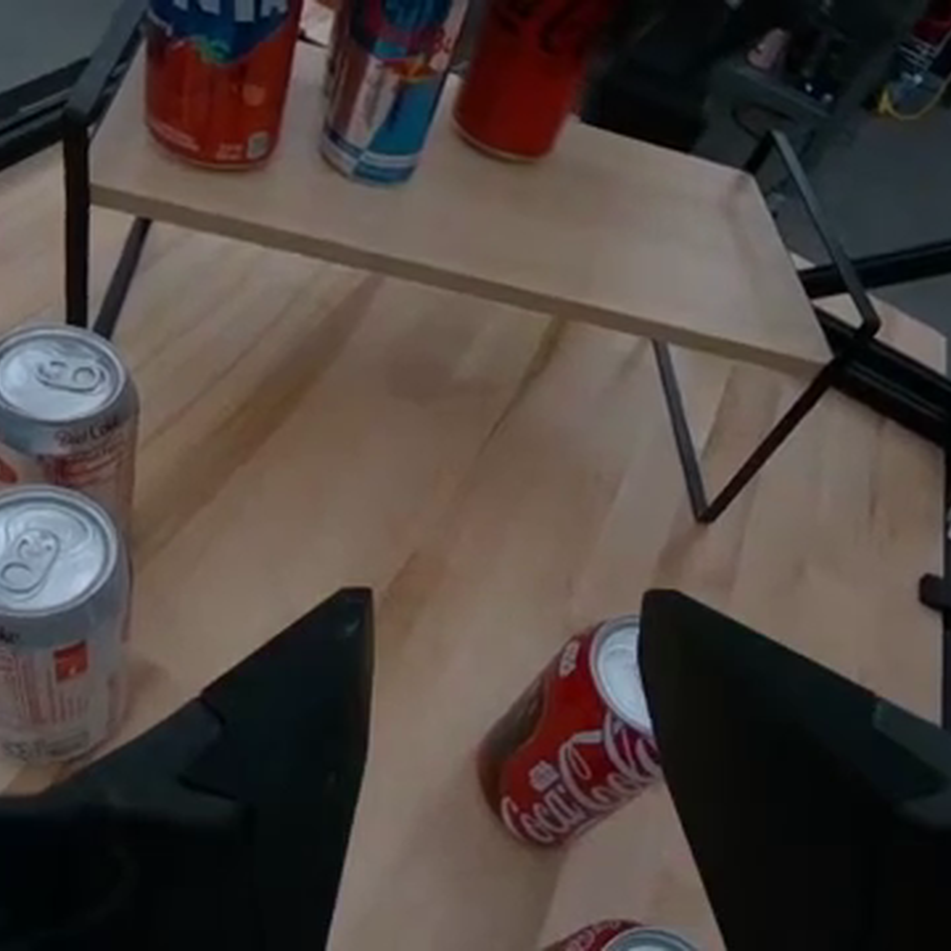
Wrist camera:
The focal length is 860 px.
**Splitting the image with a vertical line between the red can at x=220, y=40 and the blue-tab can at x=394, y=54, is the blue-tab can at x=394, y=54 in the right or left part?**
Right

**If a box is put right beside the red can at x=220, y=40 on its right-hand side in the picture, is it horizontally closer to the blue-tab can at x=394, y=54 than the red can at x=220, y=40 is?**
Yes

